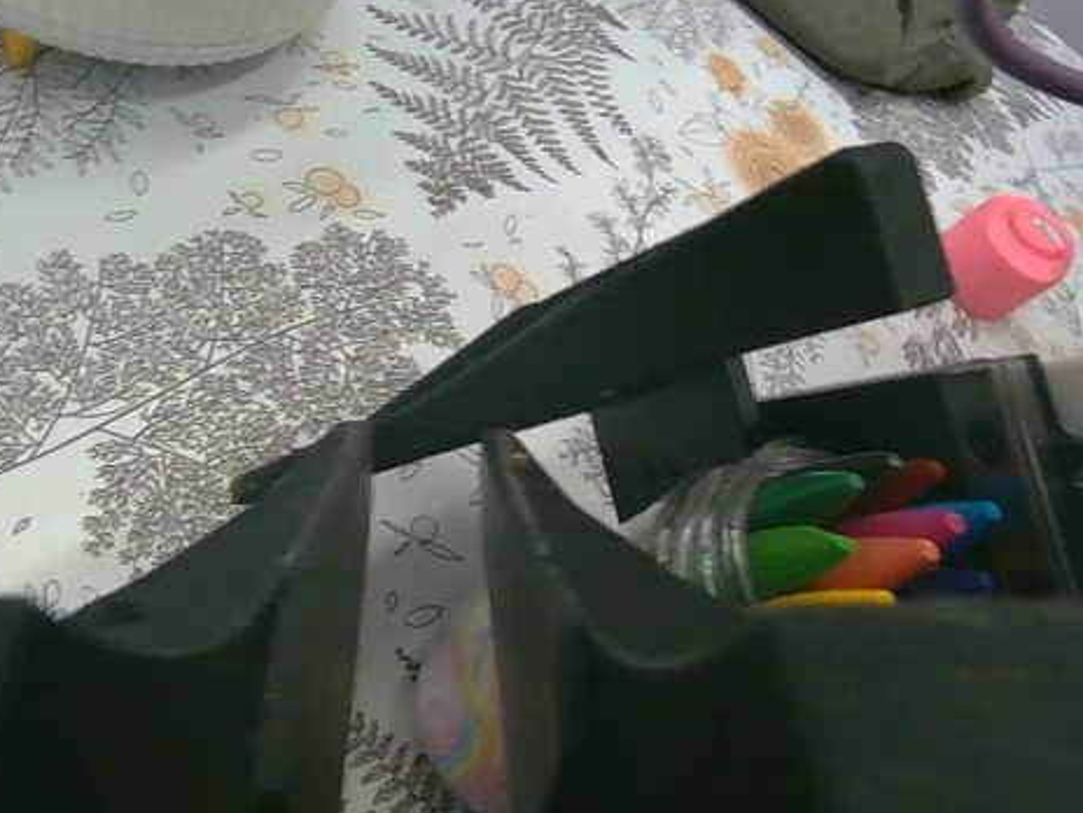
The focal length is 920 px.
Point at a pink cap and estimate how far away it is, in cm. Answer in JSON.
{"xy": [1007, 251], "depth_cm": 35.1}
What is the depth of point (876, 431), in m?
0.14
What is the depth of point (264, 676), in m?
0.06
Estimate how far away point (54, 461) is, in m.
0.19
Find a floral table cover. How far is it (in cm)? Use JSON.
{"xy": [17, 304], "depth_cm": 20.8}
